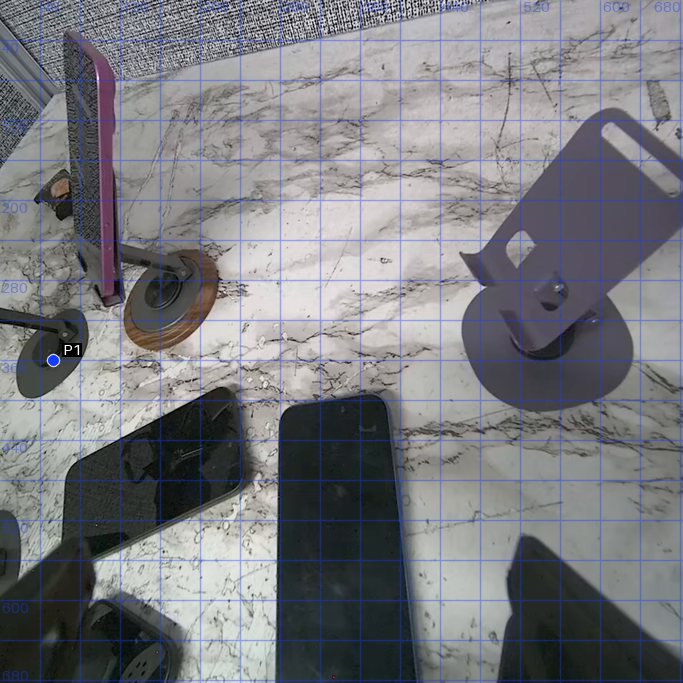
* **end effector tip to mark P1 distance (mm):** 400
